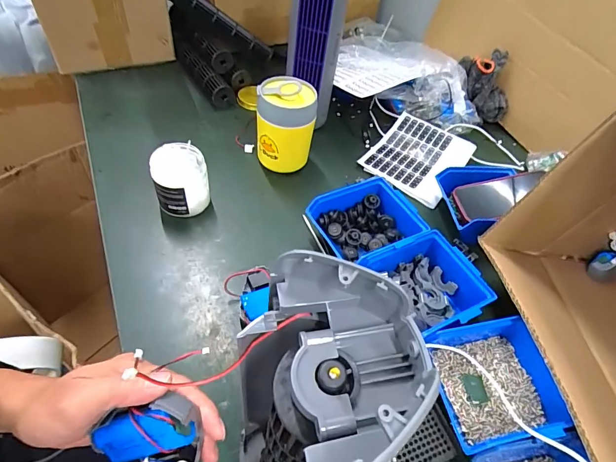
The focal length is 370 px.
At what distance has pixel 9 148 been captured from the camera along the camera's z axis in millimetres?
1139

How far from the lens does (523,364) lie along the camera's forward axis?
0.435m

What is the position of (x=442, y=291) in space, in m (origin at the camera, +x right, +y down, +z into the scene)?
(0.182, 0.082, 0.500)

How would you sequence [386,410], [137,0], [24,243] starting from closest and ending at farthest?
[386,410]
[137,0]
[24,243]

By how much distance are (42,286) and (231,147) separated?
30.04 inches

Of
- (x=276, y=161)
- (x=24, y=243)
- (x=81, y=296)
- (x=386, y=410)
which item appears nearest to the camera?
(x=386, y=410)

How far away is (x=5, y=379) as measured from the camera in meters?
0.294

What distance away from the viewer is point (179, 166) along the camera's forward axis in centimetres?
52.9

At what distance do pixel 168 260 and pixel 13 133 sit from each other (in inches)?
39.64

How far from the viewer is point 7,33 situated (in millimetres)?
1026

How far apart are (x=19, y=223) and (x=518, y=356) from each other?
1149 millimetres

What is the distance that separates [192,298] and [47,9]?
0.606 m

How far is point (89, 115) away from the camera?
69.2cm

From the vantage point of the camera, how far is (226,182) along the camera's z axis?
63.5cm

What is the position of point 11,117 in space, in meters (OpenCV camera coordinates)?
(-0.902, -0.344, 1.122)

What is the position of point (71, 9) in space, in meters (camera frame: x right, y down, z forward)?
(-0.414, -0.387, 0.646)

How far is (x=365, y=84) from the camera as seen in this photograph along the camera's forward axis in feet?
2.358

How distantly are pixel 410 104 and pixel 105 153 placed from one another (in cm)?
59.2

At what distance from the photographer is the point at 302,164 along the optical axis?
2.055ft

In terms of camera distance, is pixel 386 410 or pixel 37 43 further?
pixel 37 43

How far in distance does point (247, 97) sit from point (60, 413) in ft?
2.132

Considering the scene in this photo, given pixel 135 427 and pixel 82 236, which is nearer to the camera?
pixel 135 427

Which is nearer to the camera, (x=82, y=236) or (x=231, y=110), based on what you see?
(x=231, y=110)
